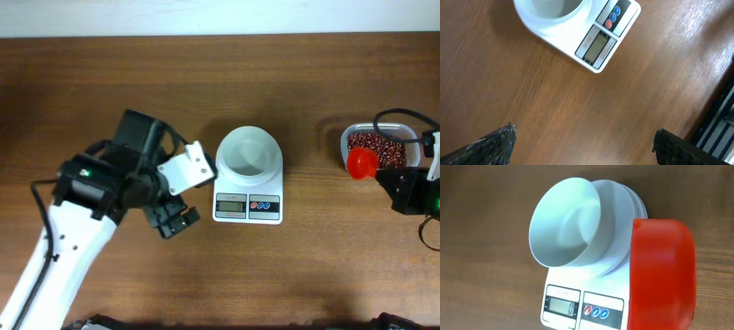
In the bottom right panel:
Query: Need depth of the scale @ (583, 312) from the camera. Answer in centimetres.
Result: 39.1 centimetres
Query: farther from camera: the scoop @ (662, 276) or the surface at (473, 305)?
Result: The surface at (473, 305)
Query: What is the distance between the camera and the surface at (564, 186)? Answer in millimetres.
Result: 387 millimetres
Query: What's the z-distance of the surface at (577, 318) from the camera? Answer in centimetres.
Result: 39.6 centimetres
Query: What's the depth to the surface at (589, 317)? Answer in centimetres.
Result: 38.2 centimetres
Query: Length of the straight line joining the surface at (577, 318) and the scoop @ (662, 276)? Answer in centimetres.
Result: 32.0 centimetres
